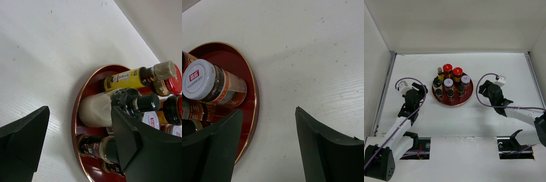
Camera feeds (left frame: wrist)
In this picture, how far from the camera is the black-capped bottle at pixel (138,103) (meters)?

0.211 meters.

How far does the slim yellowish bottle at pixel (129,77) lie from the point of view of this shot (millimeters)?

285 millimeters.

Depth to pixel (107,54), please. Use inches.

15.4 inches.

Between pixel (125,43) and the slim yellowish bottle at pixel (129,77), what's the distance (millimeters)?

219 millimeters.

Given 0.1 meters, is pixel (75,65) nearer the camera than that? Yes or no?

No.

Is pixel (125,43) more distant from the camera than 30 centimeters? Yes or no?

Yes.

